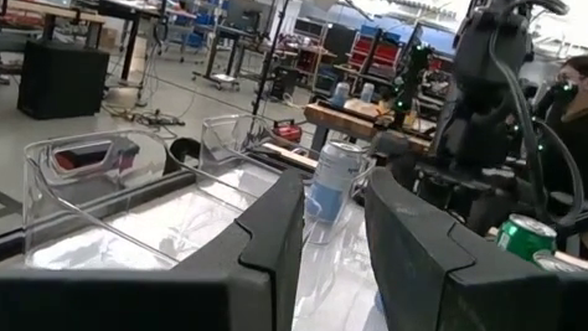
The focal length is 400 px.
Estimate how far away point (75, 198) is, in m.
0.445
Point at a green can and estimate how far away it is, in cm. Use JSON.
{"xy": [525, 237], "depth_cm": 48.2}
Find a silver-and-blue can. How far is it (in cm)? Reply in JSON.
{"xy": [338, 171], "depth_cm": 55.4}
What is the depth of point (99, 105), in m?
3.558
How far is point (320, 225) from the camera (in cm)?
56.9
